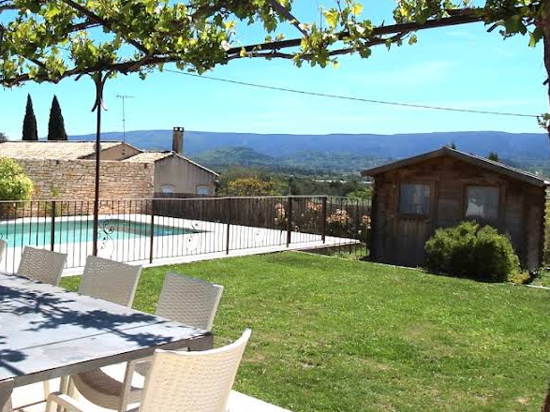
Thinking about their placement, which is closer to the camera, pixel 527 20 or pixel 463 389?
pixel 527 20

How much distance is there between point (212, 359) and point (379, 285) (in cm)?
683

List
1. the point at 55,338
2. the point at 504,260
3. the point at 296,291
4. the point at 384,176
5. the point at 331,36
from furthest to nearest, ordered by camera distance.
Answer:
the point at 384,176 → the point at 504,260 → the point at 296,291 → the point at 331,36 → the point at 55,338

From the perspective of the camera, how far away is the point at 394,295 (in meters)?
8.01

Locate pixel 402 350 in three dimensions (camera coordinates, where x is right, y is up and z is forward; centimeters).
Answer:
(98, -118, 554)

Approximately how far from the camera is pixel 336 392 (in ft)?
14.2

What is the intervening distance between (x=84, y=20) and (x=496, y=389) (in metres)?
4.23

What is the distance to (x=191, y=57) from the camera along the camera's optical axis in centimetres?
489

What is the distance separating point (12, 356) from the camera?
2.17 meters

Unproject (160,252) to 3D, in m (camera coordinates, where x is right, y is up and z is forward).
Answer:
(-2.03, -0.82, 10.84)

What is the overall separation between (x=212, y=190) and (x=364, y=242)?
8.53 meters

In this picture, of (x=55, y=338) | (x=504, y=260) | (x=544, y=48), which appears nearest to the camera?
(x=55, y=338)

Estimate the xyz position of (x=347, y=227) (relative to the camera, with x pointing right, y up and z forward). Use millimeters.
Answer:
(1543, -463, 15176)

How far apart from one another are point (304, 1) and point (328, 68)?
53cm

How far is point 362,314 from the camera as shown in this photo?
680 centimetres

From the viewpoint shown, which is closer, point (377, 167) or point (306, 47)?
point (306, 47)

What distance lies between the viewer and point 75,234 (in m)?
14.7

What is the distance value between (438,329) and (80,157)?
15528mm

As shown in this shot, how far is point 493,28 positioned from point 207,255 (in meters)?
7.82

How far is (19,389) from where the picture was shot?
3.65m

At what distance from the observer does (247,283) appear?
26.6 ft

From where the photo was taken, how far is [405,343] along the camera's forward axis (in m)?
5.80
